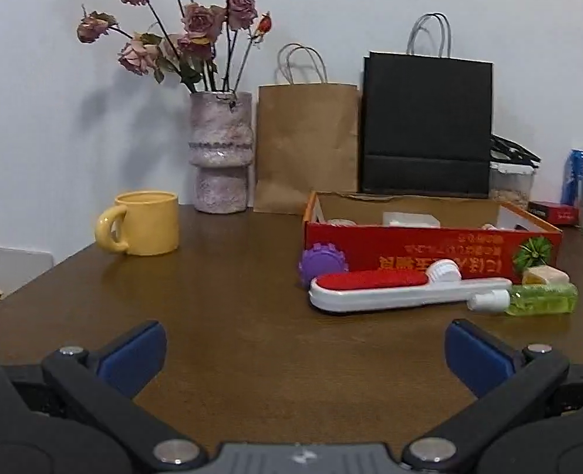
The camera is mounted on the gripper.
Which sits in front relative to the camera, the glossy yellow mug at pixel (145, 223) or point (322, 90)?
the glossy yellow mug at pixel (145, 223)
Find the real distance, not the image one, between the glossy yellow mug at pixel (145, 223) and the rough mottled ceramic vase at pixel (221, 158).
11.2 inches
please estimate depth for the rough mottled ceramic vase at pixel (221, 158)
32.5 inches
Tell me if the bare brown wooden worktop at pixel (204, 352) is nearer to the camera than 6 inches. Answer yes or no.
no
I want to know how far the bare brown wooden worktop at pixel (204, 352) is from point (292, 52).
28.1 inches
